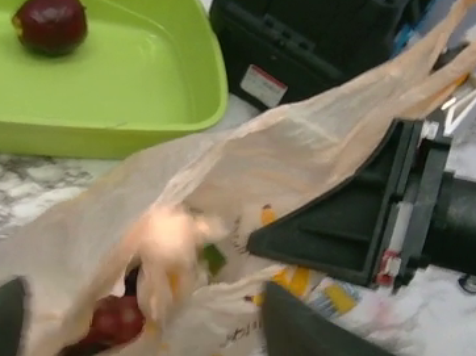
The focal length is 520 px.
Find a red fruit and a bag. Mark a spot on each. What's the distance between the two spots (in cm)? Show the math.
Red fruit: pixel (49, 24), depth ≈ 60.5 cm
Bag: pixel (312, 153), depth ≈ 30.3 cm
Gap across the image ≈ 29.8 cm
Depth gap = 60.5 − 30.3 = 30.2 cm
Total distance = √(gap across the image² + depth gap²) = √(29.8² + 30.2²) = 42.4 cm
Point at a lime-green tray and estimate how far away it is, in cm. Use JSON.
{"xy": [142, 84], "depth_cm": 66.6}
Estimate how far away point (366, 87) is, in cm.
29.3
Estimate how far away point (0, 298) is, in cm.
13.0
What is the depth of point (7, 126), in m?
0.495
